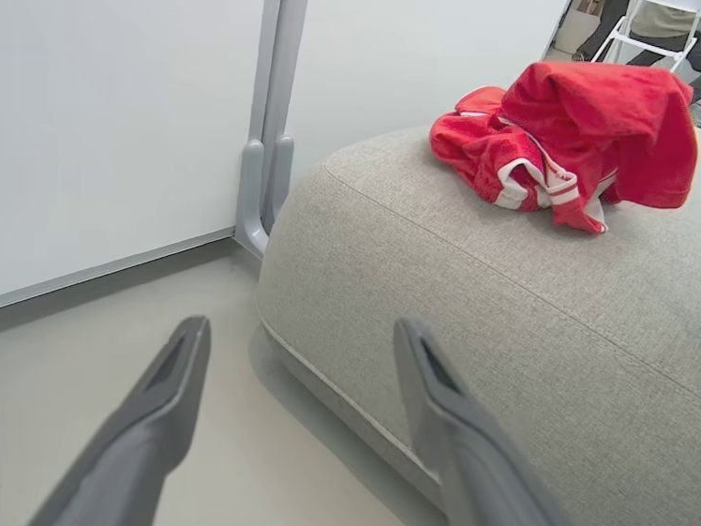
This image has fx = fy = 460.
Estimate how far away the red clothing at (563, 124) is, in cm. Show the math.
Physical span ≈ 12.9 cm
Opposite edges: (563, 63), (563, 223)
Span in pixels = 223 - 63 = 160 px
Depth = focal length · physical span / span in pixels = 460 · 12.9 / 160 = 37.1 cm
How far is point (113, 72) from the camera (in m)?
0.537
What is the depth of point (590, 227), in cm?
38.8
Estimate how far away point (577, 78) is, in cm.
35.4
